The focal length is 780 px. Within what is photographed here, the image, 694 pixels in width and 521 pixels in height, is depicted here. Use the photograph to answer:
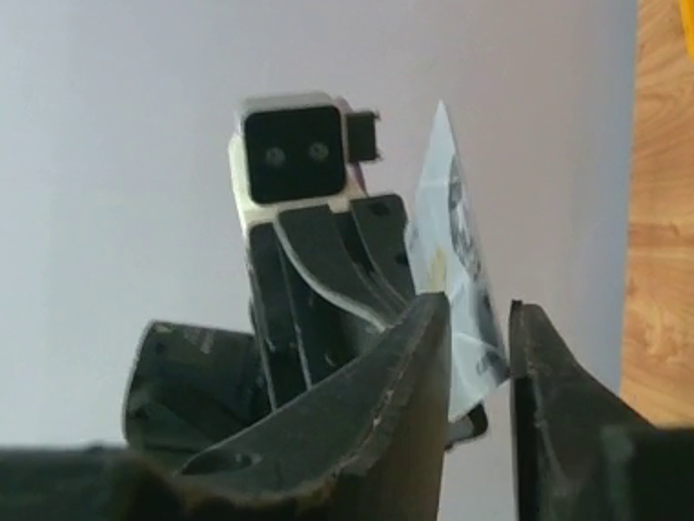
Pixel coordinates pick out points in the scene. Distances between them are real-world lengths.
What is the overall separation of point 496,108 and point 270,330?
0.524m

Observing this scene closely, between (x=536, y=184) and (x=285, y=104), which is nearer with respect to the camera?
(x=285, y=104)

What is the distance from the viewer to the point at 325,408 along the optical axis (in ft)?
0.312

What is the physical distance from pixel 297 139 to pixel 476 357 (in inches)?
6.88

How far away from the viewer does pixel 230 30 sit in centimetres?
76.8

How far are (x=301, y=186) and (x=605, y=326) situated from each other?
51.5cm

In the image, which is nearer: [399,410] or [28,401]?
[399,410]

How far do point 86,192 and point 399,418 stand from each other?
72.5 cm

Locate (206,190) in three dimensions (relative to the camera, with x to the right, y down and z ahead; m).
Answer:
(-0.127, -0.067, 0.772)

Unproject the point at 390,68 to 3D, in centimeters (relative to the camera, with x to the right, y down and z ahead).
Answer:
(4.4, -18.8, 76.4)

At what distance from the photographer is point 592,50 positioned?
2.478ft

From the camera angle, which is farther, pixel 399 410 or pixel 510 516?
pixel 510 516

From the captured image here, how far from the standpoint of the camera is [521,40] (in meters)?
0.759

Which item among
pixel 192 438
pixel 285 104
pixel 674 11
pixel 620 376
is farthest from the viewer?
pixel 620 376

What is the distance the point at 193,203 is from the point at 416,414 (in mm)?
687

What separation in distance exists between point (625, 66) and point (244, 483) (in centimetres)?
77.7

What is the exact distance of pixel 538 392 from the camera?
9.3cm

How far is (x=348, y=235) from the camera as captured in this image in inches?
11.97

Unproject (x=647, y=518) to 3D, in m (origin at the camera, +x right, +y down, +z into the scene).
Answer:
(0.012, 0.011, 0.031)

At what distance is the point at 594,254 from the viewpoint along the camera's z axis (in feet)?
2.490

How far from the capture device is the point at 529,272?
76.3 centimetres

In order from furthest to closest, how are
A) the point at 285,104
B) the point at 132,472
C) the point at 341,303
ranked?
the point at 285,104, the point at 341,303, the point at 132,472

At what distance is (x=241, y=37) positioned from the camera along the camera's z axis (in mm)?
768
